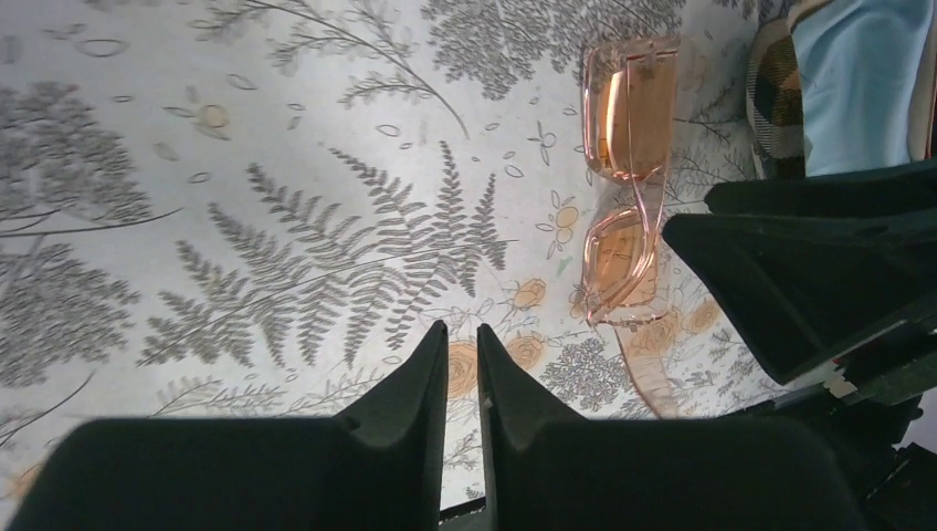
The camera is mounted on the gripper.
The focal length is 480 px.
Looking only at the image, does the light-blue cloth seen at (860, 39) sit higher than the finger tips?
Yes.
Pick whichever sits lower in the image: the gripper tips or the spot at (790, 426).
The spot at (790, 426) is lower in the image.
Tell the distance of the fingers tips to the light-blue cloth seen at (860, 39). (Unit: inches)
Looks like 9.7in.
